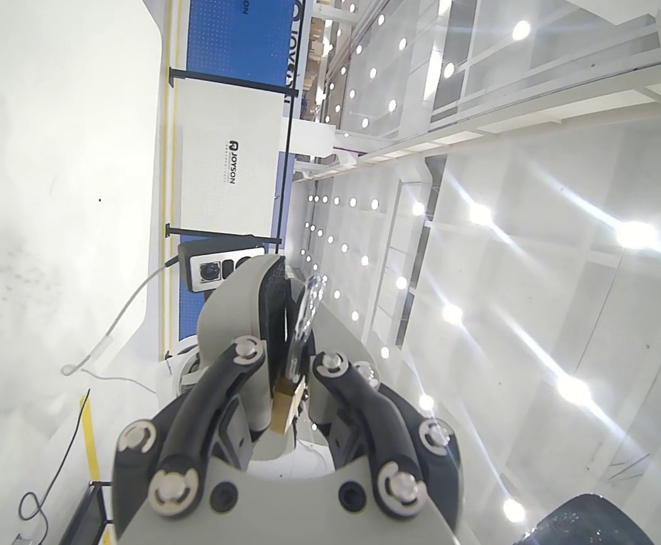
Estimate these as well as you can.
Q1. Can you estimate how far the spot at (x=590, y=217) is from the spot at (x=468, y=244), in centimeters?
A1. ~179.7 cm

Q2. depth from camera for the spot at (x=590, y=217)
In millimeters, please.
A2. Around 4777 mm.

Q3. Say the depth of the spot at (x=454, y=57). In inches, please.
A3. 234.7 in, roughly.

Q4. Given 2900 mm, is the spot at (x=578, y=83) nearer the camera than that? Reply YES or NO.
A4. NO.

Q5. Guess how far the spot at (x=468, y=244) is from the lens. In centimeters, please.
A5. That's 596.9 cm.

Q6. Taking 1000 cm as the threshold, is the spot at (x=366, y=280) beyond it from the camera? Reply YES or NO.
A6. NO.

